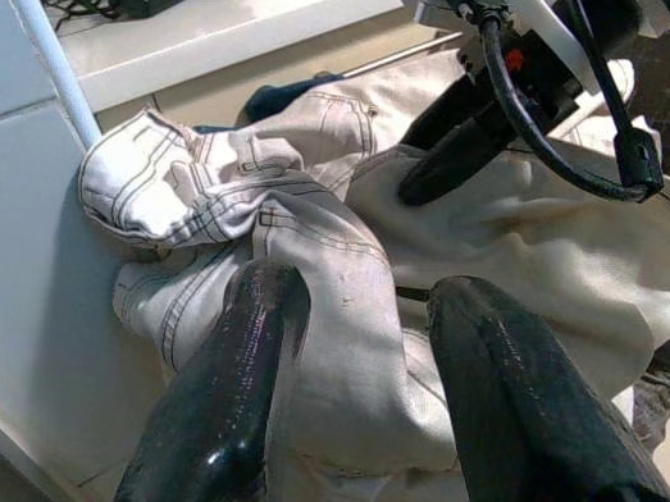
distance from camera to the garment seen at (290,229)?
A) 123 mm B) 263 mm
B
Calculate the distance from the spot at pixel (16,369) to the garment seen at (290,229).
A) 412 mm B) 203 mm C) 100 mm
B
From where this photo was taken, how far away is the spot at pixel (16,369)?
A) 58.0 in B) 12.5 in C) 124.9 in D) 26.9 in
B
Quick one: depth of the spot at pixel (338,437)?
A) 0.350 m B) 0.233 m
B
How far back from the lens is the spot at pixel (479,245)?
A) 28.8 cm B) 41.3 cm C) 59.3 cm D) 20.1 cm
A
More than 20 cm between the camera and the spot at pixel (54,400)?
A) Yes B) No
A
